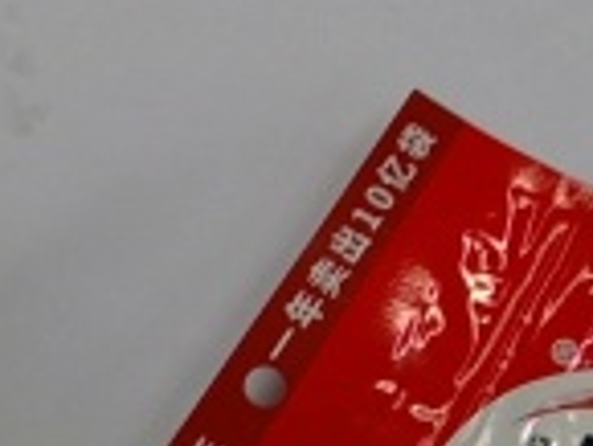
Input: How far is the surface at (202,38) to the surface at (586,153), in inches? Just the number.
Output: 4.2
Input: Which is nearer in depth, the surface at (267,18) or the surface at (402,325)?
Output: surface at (402,325)
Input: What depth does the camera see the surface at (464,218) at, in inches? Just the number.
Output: 7.8
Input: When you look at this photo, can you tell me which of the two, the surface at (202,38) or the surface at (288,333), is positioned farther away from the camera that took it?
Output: surface at (202,38)
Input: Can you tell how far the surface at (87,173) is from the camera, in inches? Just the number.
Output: 8.9
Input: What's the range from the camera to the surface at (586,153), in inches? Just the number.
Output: 8.7
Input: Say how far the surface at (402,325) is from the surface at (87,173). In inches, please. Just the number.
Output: 3.7
